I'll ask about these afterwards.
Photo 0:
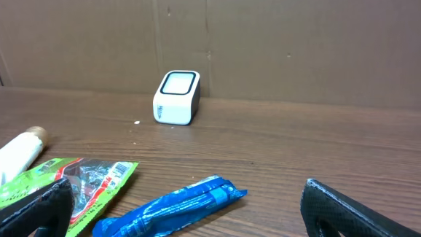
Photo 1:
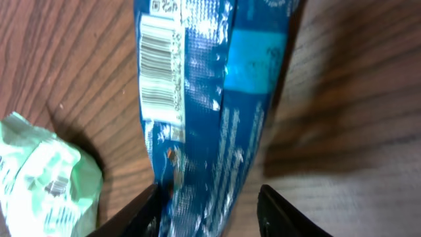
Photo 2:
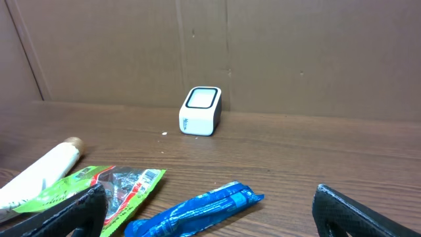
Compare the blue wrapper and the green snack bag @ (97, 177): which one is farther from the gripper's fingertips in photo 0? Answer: green snack bag
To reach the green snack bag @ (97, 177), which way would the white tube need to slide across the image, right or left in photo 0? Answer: right
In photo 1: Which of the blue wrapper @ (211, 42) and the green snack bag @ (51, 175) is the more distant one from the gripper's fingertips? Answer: green snack bag
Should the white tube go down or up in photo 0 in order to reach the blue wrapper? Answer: down
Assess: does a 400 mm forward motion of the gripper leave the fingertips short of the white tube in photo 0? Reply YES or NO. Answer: NO.
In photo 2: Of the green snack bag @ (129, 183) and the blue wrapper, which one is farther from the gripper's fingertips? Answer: green snack bag
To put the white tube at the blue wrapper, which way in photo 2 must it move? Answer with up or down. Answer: down
